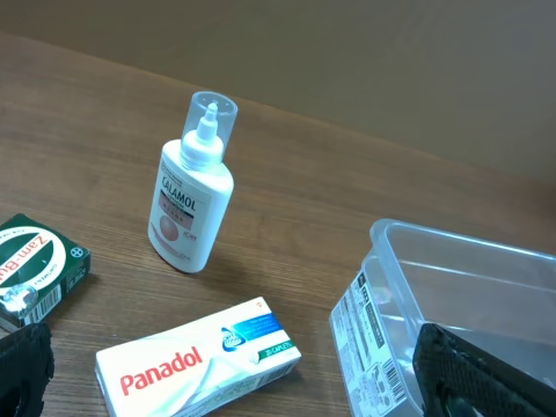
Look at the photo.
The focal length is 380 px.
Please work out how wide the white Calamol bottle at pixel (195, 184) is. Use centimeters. about 5.6 cm
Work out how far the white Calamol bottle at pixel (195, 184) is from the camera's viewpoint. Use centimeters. about 25.0 cm
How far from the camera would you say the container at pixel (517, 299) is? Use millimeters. about 298 mm
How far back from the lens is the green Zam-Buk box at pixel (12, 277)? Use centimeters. about 23.0 cm
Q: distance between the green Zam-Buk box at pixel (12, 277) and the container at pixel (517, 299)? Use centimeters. about 37.0 cm
